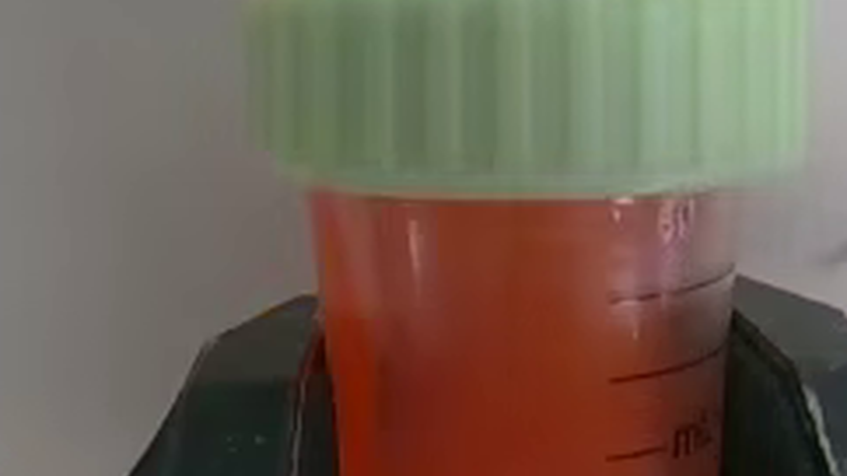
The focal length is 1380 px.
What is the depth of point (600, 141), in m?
0.075
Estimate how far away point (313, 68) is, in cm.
8.0
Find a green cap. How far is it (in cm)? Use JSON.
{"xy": [526, 75], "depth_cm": 7.4}
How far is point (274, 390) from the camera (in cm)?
7.9
